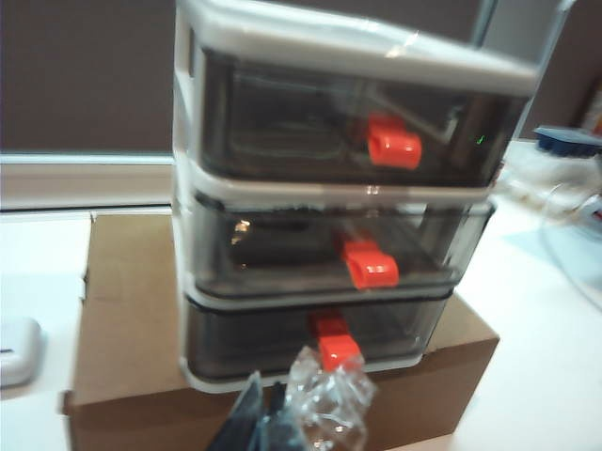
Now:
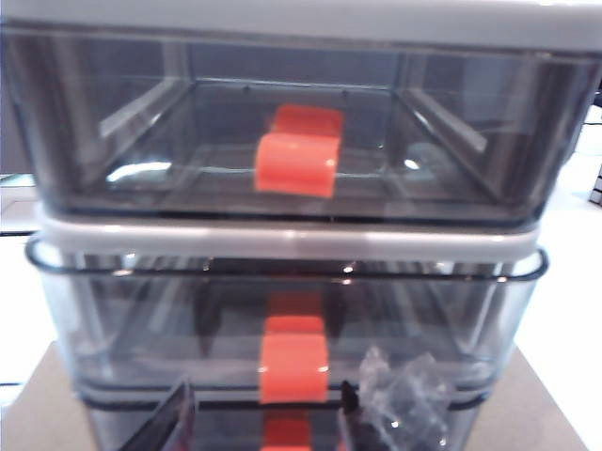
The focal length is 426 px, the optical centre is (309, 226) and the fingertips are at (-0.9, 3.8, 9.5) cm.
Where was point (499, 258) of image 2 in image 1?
[467, 204]
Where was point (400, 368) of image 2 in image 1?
[407, 278]
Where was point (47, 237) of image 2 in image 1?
[211, 190]
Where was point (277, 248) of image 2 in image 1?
[361, 198]
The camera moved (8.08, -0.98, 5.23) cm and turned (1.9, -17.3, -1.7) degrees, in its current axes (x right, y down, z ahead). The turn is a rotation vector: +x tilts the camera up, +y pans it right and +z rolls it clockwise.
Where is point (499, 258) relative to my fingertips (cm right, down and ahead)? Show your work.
Same point in image 1: (467, 204)
Lens distortion: small
Without the rotation = (467, 204) rotated by (-1.9, 17.3, 1.7) degrees = (638, 223)
Parallax in x = 638 - 499 = 139 px
Pixels from centre = 638 - 309 = 329 px
Depth = (focal length * move right - pixels from centre * move ahead) / parallax = (426 * 8.08 - 329 * 5.23) / 139 = (3442.08 - 1720.67) / 139 = 1721.41 / 139 = 12.4 cm
Right of the camera = (x - centre x) * depth / focal length = (499 - 309) * 12.4 / 426 = 5.5 cm
Down from the camera = (y - centre y) * depth / focal length = (258 - 226) * 12.4 / 426 = 0.9 cm
Offset = (right, down, depth) - fingertips = (5.5, 0.9, 12.4) - (-0.9, 3.8, 9.5) = (6.4, -2.9, 2.9) cm
Would the fingertips close on that exact spot? no
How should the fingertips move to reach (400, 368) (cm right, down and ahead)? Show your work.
Same point in image 1: (407, 278)
Lens distortion: small
Without the rotation = (407, 278) rotated by (-1.9, 17.3, 1.7) degrees = (556, 305)
Parallax in x = 556 - 400 = 156 px
Pixels from centre = 556 - 309 = 247 px
Depth = (focal length * move right - pixels from centre * move ahead) / parallax = (426 * 8.08 - 247 * 5.23) / 156 = (3442.08 - 1291.81) / 156 = 2150.27 / 156 = 13.8 cm
Right of the camera = (x - centre x) * depth / focal length = (400 - 309) * 13.8 / 426 = 2.9 cm
Down from the camera = (y - centre y) * depth / focal length = (368 - 226) * 13.8 / 426 = 4.6 cm
Offset = (right, down, depth) - fingertips = (2.9, 4.6, 13.8) - (-0.9, 3.8, 9.5) = (3.8, 0.8, 4.3) cm
Would the fingertips close on that exact spot? no
